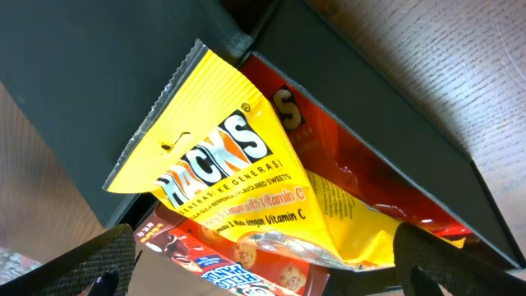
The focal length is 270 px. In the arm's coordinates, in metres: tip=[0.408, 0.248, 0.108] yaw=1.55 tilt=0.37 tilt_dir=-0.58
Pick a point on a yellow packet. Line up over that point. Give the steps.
Yellow packet: pixel (239, 176)
Spot straight below the gripper: (272, 190)
Offset right in the picture ≈ -0.016 m
Offset up in the picture ≈ -0.001 m
Picture right, in the arm's axes = (cos(yaw), sin(yaw)) = (cos(1.55), sin(1.55)) = (0.021, 1.000)
Picture up, in the arm's axes = (-sin(yaw), cos(yaw)) = (-1.000, 0.021)
Move = offset right × picture right + offset up × picture up = -0.016 × (0.021, 1.000) + (-0.001) × (-1.000, 0.021) = (0.001, -0.016) m
Goal = tip + move = (0.408, 0.248) + (0.001, -0.016) = (0.409, 0.232) m
Length of the move = √(0.001² + (-0.016)²) = 0.016 m
Lined up to begin with (within 0.02 m)? 0.016 < 0.02, so yes
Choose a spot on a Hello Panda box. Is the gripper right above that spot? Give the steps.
Hello Panda box: pixel (234, 271)
Spot straight below the gripper: (272, 190)
Offset right in the picture ≈ -0.025 m
Offset up in the picture ≈ -0.105 m
Picture right, in the arm's axes = (cos(yaw), sin(yaw)) = (cos(1.55), sin(1.55)) = (0.021, 1.000)
Picture up, in the arm's axes = (-sin(yaw), cos(yaw)) = (-1.000, 0.021)
Move = offset right × picture right + offset up × picture up = -0.025 × (0.021, 1.000) + (-0.105) × (-1.000, 0.021) = (0.104, -0.027) m
Goal = tip + move = (0.408, 0.248) + (0.104, -0.027) = (0.512, 0.221) m
Length of the move = √(0.104² + (-0.027)²) = 0.107 m
Lined up (within 0.02 m)? 0.107 ≥ 0.02, so no
